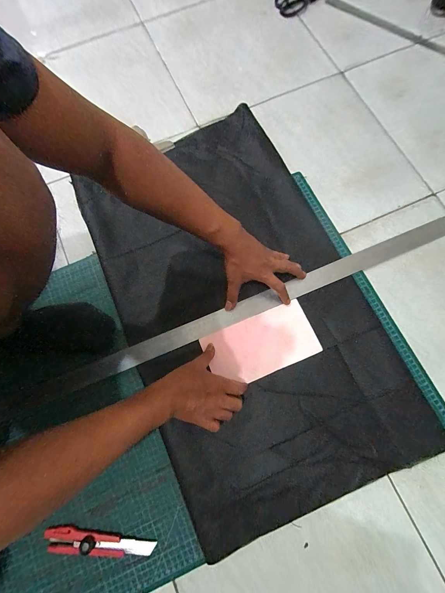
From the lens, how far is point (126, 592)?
31.5 centimetres

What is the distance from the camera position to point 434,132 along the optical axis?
0.60 meters

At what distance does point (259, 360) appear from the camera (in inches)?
16.76

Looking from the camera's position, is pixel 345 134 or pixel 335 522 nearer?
pixel 335 522

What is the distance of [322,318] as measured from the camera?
457mm

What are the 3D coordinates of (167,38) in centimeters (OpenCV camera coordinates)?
(-15.4, -69.9, 71.9)

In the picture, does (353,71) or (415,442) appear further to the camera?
(353,71)

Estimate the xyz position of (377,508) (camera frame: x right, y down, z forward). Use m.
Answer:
(0.260, 0.358, 0.352)

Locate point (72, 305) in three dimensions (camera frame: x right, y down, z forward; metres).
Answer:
(-0.307, 0.024, 0.464)

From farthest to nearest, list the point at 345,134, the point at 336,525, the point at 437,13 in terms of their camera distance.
the point at 437,13
the point at 345,134
the point at 336,525

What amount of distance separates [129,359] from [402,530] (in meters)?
0.55

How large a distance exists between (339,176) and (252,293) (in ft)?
1.14

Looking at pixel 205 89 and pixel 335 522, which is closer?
pixel 335 522

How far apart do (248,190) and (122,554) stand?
725 millimetres

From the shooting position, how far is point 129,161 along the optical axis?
12.03 inches

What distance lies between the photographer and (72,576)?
321 millimetres

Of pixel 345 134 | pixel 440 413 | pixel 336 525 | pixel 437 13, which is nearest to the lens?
pixel 336 525

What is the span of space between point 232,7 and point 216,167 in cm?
57.2

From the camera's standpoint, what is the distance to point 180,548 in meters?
0.33

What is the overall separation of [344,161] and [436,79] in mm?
353

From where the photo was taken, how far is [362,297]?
470 millimetres

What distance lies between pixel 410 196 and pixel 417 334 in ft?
1.00

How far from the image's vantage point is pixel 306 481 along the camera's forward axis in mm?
357
